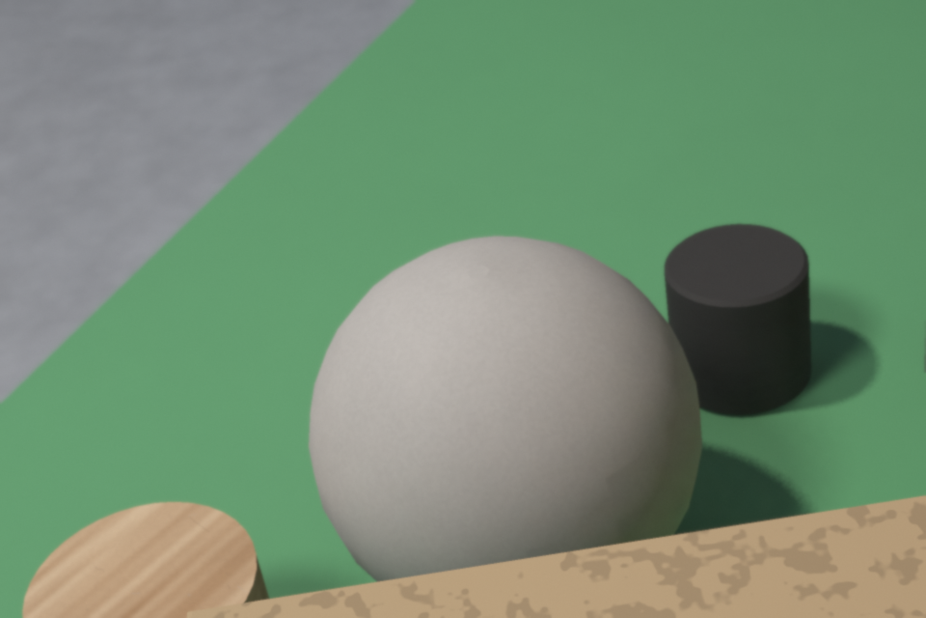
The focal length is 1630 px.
In this image, the depth of the ball at x=502, y=412 is roughly 24.6 centimetres.
The image puts the cylinder at x=742, y=316 at a depth of 31.0 centimetres.
Relative to the camera, the spot at x=371, y=520 sits at a depth of 25.7 centimetres.
Straight-line distance, the cylinder at x=742, y=316 to the spot at x=763, y=549: 13.5 centimetres.
